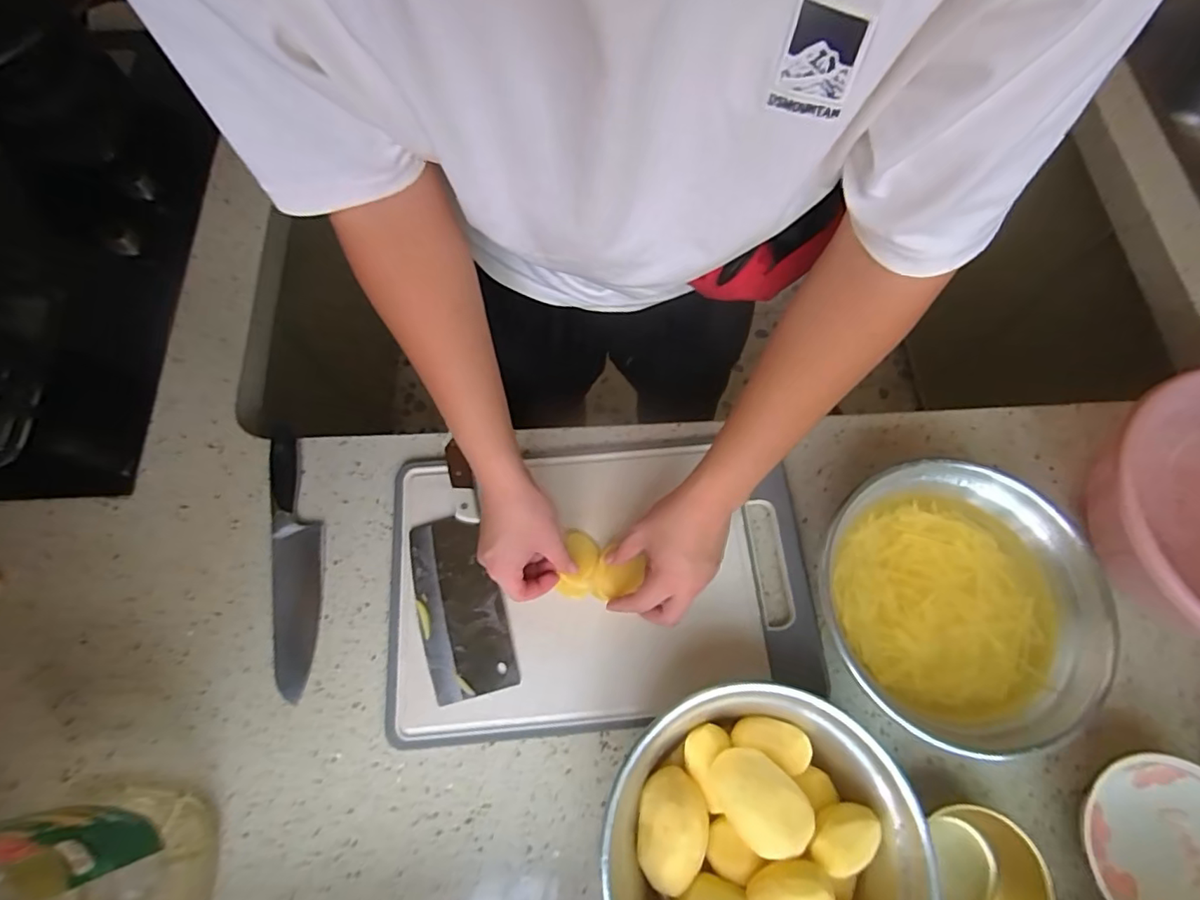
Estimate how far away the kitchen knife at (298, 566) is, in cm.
59.1
